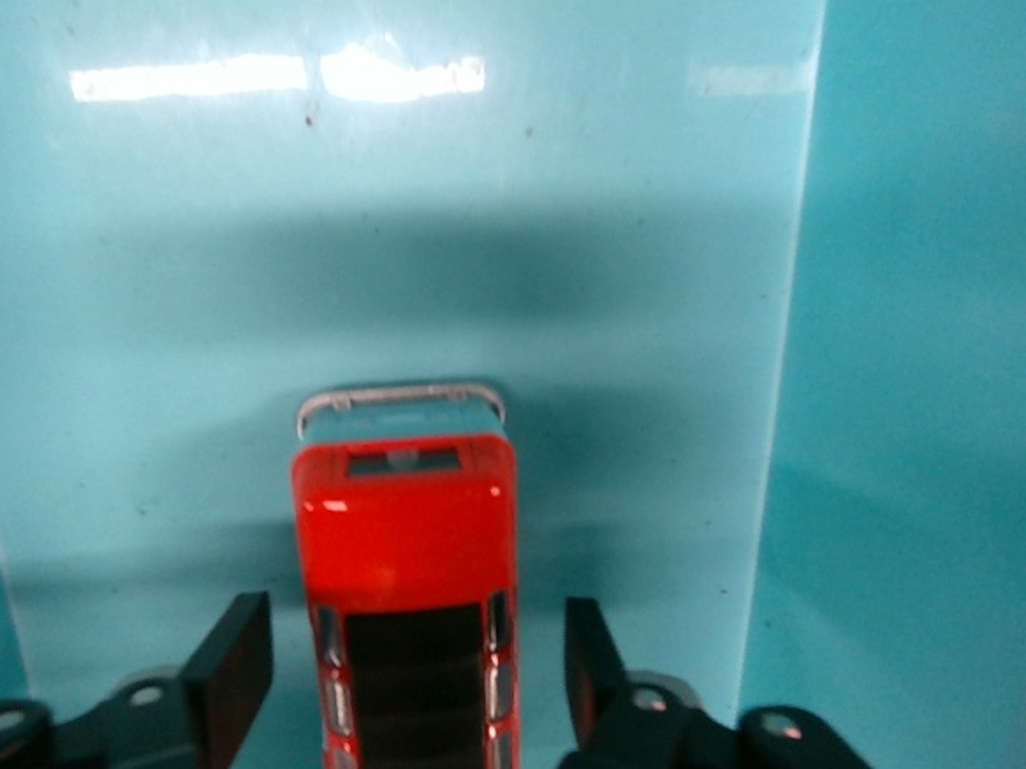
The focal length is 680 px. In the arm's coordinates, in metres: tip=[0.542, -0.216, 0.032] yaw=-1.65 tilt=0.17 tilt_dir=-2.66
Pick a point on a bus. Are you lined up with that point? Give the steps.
Bus: at (409, 607)
Going straight down, the gripper lands at: (422, 629)
Error right in the picture: about -0.003 m
Error up in the picture: about 0.019 m
Picture right, in the arm's axes = (cos(yaw), sin(yaw)) = (cos(-1.65), sin(-1.65)) = (-0.079, -0.997)
Picture up, in the arm's axes = (-sin(yaw), cos(yaw)) = (0.997, -0.079)
Move = error right * picture right + error up * picture up = -0.003 * (-0.079, -0.997) + 0.019 * (0.997, -0.079) = (0.019, 0.001) m
Goal = tip + move = (0.542, -0.216) + (0.019, 0.001) = (0.561, -0.215) m
Length of the move = sqrt(0.019^2 + 0.001^2) = 0.019 m
Lined up (within 0.02 m)? 0.019 < 0.02, so yes
